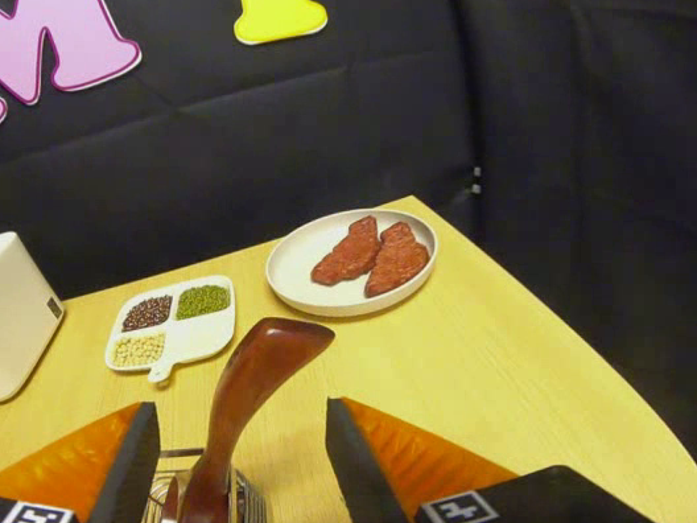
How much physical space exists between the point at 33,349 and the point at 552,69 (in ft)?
3.027

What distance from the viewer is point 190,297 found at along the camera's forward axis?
1.637ft

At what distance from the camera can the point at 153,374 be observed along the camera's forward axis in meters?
0.376

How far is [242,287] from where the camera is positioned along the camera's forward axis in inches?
20.44

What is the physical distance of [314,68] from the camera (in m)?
0.647

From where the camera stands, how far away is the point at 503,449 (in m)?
0.263

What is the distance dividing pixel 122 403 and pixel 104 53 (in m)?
0.579

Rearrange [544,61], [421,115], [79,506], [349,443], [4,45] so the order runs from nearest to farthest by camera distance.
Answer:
[79,506] < [349,443] < [4,45] < [544,61] < [421,115]

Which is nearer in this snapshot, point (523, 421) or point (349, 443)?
point (349, 443)

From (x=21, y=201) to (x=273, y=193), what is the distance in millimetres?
452

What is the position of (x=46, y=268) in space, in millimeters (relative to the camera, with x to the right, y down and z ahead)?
(-537, 28, 626)

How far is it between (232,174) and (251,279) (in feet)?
0.833

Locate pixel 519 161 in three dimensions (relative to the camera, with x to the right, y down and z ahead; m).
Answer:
(0.346, -0.204, 0.765)

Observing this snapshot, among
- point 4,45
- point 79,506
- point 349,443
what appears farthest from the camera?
point 4,45

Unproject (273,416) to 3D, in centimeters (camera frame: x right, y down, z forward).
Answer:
(-5.5, 14.9, 33.3)

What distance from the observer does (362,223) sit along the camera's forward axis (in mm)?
560

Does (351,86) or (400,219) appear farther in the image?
(351,86)

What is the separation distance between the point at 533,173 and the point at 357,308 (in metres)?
0.533

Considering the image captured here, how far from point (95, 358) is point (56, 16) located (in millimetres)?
599

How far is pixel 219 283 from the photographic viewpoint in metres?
0.518

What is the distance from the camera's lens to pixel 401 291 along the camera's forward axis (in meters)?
0.421

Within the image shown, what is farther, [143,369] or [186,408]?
[143,369]

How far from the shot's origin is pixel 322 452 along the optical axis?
0.293 meters
